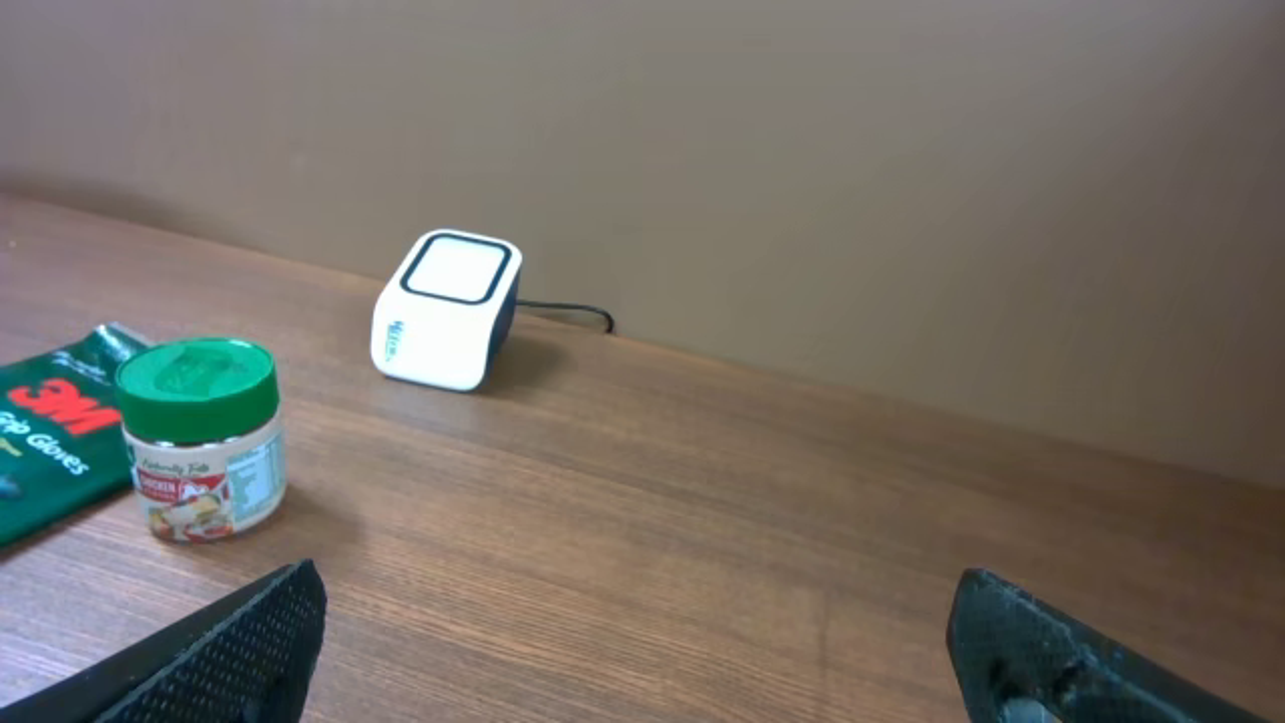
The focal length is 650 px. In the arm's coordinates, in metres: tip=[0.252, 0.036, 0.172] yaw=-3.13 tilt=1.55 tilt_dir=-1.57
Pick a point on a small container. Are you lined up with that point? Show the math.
Small container: pixel (197, 400)
Spot straight below the gripper: below the image
Gap right in the image: about -0.183 m
Gap up in the image: about 0.184 m
Image right, in the arm's axes = (cos(yaw), sin(yaw)) = (cos(-3.13), sin(-3.13)) = (-1.000, -0.012)
Image up, in the arm's axes = (-sin(yaw), cos(yaw)) = (0.012, -1.000)
Move = gap right * image right + gap up * image up = -0.183 * (-1.000, -0.012) + 0.184 * (0.012, -1.000) = (0.185, -0.182) m
New position = tip + move = (0.252, 0.036) + (0.185, -0.182) = (0.437, -0.146) m
Distance to move = sqrt(0.185^2 + (-0.182)^2) = 0.260 m
Lined up (within 0.02 m)? 0.260 >= 0.02, so no
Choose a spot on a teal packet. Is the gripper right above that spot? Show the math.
Teal packet: pixel (65, 464)
Spot straight below the gripper: below the image
Gap right in the image: about -0.269 m
Gap up in the image: about 0.205 m
Image right, in the arm's axes = (cos(yaw), sin(yaw)) = (cos(-3.13), sin(-3.13)) = (-1.000, -0.012)
Image up, in the arm's axes = (-sin(yaw), cos(yaw)) = (0.012, -1.000)
Move = gap right * image right + gap up * image up = -0.269 * (-1.000, -0.012) + 0.205 * (0.012, -1.000) = (0.271, -0.202) m
New position = tip + move = (0.252, 0.036) + (0.271, -0.202) = (0.523, -0.166) m
Distance to move = sqrt(0.271^2 + (-0.202)^2) = 0.338 m
Lined up (within 0.02 m)? 0.338 >= 0.02, so no
